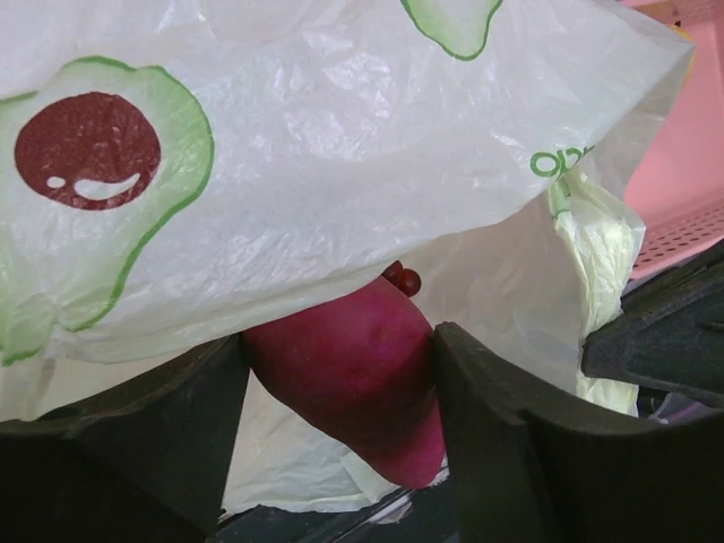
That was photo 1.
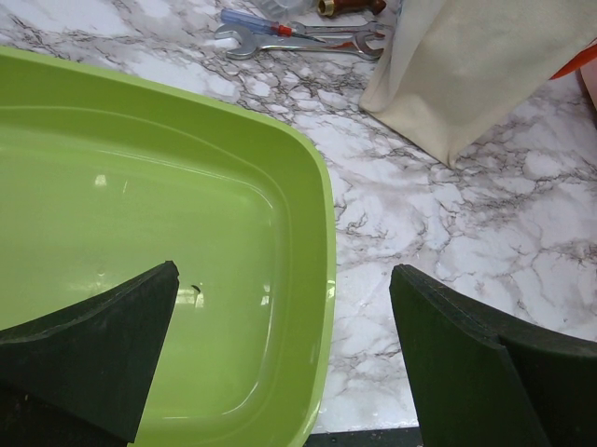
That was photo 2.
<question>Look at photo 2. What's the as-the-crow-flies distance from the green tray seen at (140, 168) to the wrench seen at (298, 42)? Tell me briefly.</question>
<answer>approx 25.9 cm</answer>
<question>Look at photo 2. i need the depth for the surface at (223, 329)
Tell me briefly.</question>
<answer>32.1 cm.</answer>
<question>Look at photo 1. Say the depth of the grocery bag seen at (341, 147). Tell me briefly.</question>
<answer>I'd say 10.5 cm.</answer>
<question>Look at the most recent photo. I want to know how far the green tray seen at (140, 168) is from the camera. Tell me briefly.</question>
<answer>It's 34.4 cm away.</answer>
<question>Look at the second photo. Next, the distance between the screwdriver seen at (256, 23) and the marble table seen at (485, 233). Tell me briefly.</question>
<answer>About 38.5 cm.</answer>
